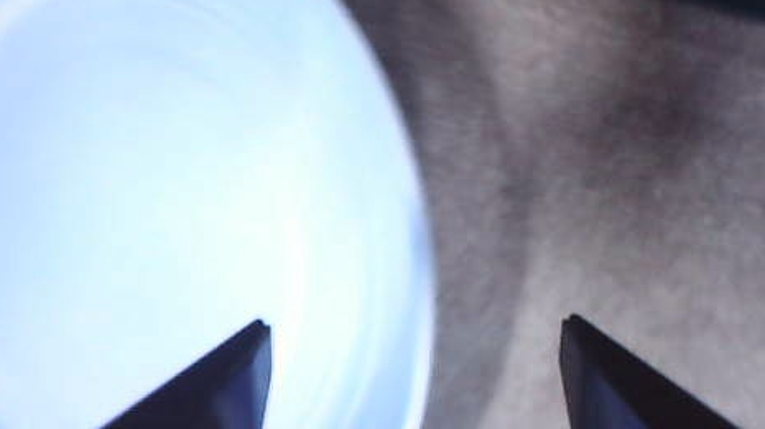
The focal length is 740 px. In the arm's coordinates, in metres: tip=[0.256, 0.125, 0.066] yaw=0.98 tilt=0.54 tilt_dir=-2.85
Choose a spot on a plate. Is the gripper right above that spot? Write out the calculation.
Plate: pixel (147, 153)
Where the gripper would land: (503, 291)
Error right in the image ≈ -0.095 m
Error up in the image ≈ 0.029 m
Image right, in the arm's axes = (cos(yaw), sin(yaw)) = (cos(0.98), sin(0.98)) = (0.557, 0.830)
Image up, in the arm's axes = (-sin(yaw), cos(yaw)) = (-0.830, 0.557)
Move = error right × image right + error up × image up = -0.095 × (0.557, 0.830) + 0.029 × (-0.830, 0.557) = (-0.077, -0.063) m
Target = tip + move = (0.256, 0.125) + (-0.077, -0.063) = (0.179, 0.062) m
Length of the move = √((-0.077)² + (-0.063)²) = 0.099 m
Lined up (within 0.02 m)? 0.099 ≥ 0.02, so no
